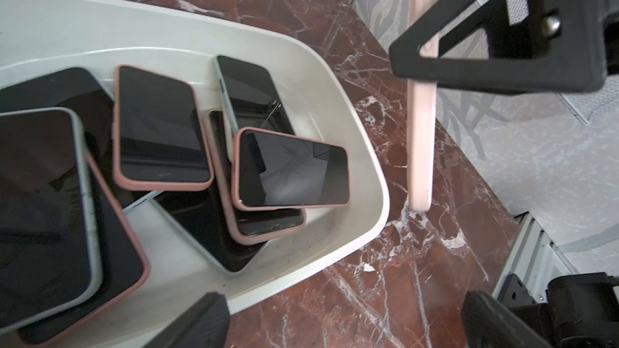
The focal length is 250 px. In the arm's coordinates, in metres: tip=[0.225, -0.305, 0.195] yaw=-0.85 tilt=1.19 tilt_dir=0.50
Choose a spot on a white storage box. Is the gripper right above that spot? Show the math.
White storage box: at (50, 30)
Where the gripper would land: (244, 344)
Offset right in the picture ~ -0.232 m
Offset up in the picture ~ 0.210 m
Picture right, in the arm's axes = (cos(yaw), sin(yaw)) = (cos(-0.85), sin(-0.85)) = (0.660, -0.751)
Picture up, in the arm's axes = (-sin(yaw), cos(yaw)) = (0.751, 0.660)
Move = offset right * picture right + offset up * picture up = -0.232 * (0.660, -0.751) + 0.210 * (0.751, 0.660) = (0.005, 0.313) m
Goal = tip + move = (0.225, -0.305) + (0.005, 0.313) = (0.230, 0.008) m
Distance to move = sqrt(0.005**2 + 0.313**2) = 0.313 m
Lined up (within 0.02 m)? 0.313 >= 0.02, so no
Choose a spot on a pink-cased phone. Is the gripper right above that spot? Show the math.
Pink-cased phone: at (125, 183)
Where the gripper would land: (244, 344)
Offset right in the picture ~ -0.122 m
Offset up in the picture ~ 0.091 m
Picture right, in the arm's axes = (cos(yaw), sin(yaw)) = (cos(-0.85), sin(-0.85)) = (0.660, -0.751)
Picture up, in the arm's axes = (-sin(yaw), cos(yaw)) = (0.751, 0.660)
Move = offset right * picture right + offset up * picture up = -0.122 * (0.660, -0.751) + 0.091 * (0.751, 0.660) = (-0.012, 0.152) m
Goal = tip + move = (0.225, -0.305) + (-0.012, 0.152) = (0.213, -0.153) m
Distance to move = sqrt((-0.012)**2 + 0.152**2) = 0.152 m
Lined up (within 0.02 m)? 0.152 >= 0.02, so no
